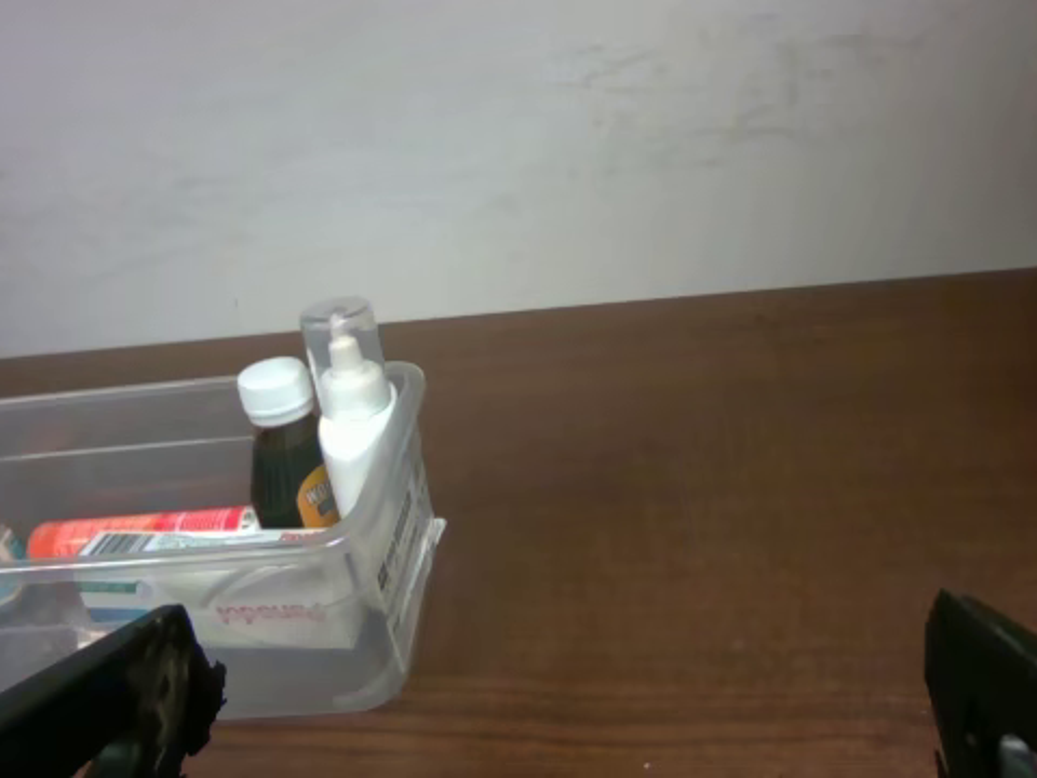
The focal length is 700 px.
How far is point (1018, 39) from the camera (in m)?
0.502
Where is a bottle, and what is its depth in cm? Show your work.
Pixel: (355, 387)
Opposite edges: (322, 409), (397, 398)
Size in pixels = sqrt((397 - 322)^2 + (409 - 398)^2) = 76 px
True size: about 3.2 cm
Distance from the camera = focal length * true size / size in pixels = 700 * 3.2 / 76 = 29.5 cm
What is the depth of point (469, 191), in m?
0.585
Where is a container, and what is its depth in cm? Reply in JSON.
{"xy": [135, 450], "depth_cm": 36.7}
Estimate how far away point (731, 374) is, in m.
0.488
